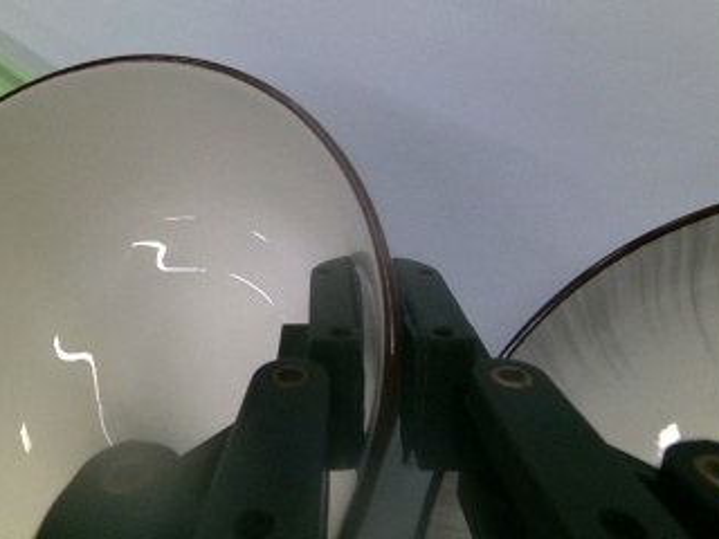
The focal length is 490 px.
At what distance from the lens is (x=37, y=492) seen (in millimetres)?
128

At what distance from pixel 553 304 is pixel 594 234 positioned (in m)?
0.047

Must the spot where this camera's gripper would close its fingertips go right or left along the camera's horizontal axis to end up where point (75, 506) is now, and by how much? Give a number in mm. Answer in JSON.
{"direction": "left", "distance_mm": 30}

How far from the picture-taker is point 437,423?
3.02 inches

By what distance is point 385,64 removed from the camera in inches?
6.67

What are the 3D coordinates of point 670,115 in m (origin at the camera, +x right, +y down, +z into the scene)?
(0.090, -0.045, 0.147)

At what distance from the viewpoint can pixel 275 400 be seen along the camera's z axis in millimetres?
62

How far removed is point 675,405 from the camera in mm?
115

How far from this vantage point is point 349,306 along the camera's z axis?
81 mm

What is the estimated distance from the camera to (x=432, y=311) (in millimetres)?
83

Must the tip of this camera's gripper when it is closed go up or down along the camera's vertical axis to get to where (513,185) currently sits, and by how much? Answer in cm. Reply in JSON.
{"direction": "up", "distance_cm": 3.1}

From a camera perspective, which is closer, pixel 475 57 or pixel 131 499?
pixel 131 499

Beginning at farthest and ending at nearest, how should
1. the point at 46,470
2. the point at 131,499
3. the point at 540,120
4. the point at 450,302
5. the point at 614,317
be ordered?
the point at 540,120
the point at 46,470
the point at 614,317
the point at 450,302
the point at 131,499

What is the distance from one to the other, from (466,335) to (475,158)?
0.300ft

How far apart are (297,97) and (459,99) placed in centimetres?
5.6

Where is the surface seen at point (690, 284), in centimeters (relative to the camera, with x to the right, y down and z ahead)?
(7.1, 0.3, 10.9)

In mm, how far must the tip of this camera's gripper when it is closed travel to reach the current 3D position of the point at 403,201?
49

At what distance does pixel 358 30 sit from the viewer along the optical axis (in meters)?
0.176

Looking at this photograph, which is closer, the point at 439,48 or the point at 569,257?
the point at 569,257

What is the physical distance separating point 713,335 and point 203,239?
12.4 cm

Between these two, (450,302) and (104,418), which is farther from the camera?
(104,418)

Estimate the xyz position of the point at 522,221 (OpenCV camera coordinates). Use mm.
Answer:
(47, -14, 144)

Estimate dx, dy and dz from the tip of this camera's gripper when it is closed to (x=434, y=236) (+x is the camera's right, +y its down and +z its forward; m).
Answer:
(0.021, -0.016, 0.034)

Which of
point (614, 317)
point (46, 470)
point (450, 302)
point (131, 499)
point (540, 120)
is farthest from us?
point (540, 120)

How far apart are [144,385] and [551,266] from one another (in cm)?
11.8

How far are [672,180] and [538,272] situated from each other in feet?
0.149

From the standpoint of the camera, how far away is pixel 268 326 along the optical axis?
13.3 centimetres
